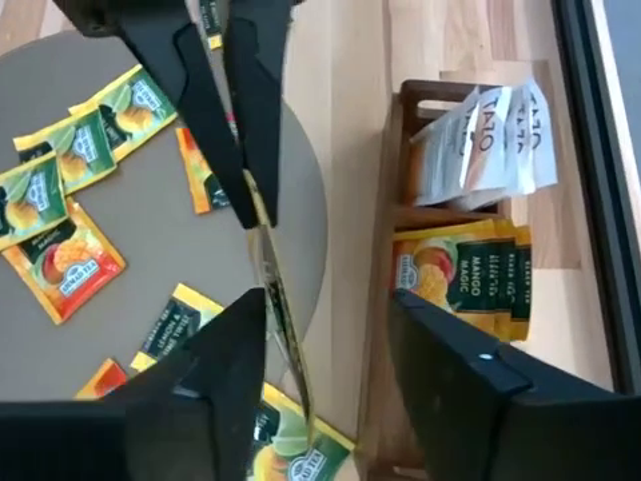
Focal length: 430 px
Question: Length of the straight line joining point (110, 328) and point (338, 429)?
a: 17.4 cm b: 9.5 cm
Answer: a

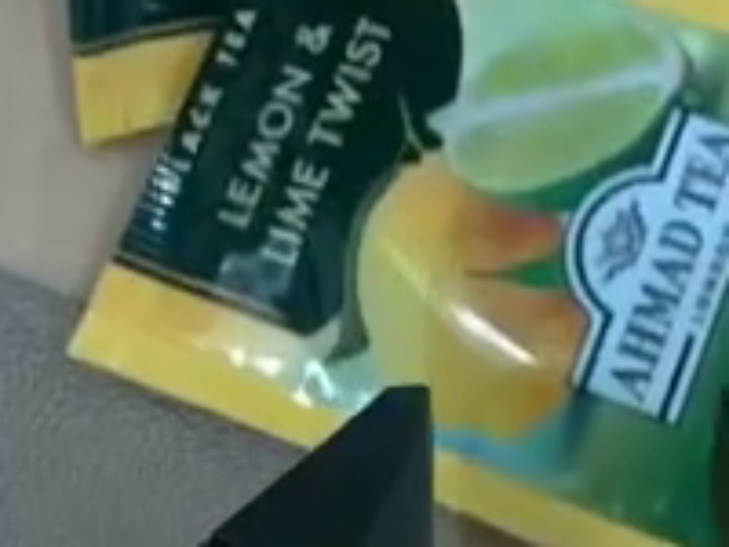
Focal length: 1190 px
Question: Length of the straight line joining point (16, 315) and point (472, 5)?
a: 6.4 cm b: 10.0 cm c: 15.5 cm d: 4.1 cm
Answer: a

